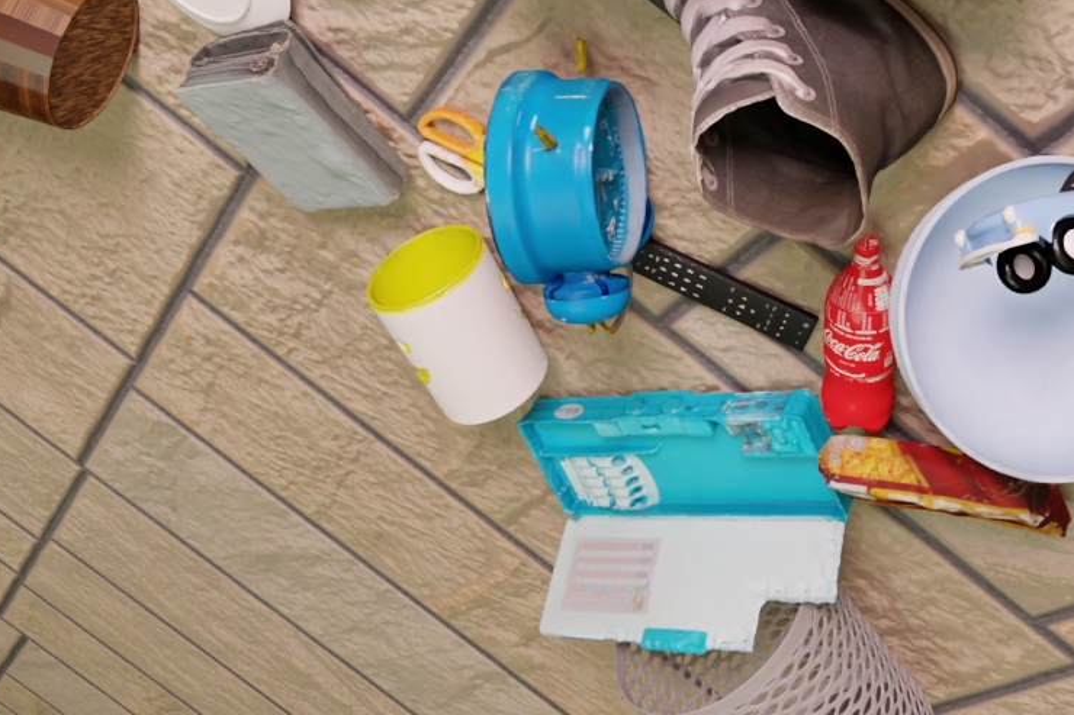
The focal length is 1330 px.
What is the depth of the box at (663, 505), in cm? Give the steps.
Opposite edges: (557, 499), (848, 499)
Real size across the line of sight ≈ 19.5 cm
Apparent size = 848 − 557 = 291 px
Distance = focal length × real size ÷ apparent size = 1330 × 19.5 ÷ 291 = 89.1 cm
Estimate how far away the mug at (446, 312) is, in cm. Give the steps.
Opposite edges: (408, 240), (511, 413)
Real size across the line of sight ≈ 13.1 cm
Apparent size = √((511 − 408)² + (413 − 240)²) = 201 px
Distance = focal length × real size ÷ apparent size = 1330 × 13.1 ÷ 201 = 86.7 cm
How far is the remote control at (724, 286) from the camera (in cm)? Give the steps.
Opposite edges: (638, 251), (812, 334)
Real size across the line of sight ≈ 11.6 cm
Apparent size = √((812 − 638)² + (334 − 251)²) = 193 px
Distance = focal length × real size ÷ apparent size = 1330 × 11.6 ÷ 193 = 79.9 cm
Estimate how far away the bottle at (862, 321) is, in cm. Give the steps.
Opposite edges: (865, 234), (859, 429)
Real size across the line of sight ≈ 10.9 cm
Apparent size = √((865 − 859)² + (429 − 234)²) = 195 px
Distance = focal length × real size ÷ apparent size = 1330 × 10.9 ÷ 195 = 74.3 cm
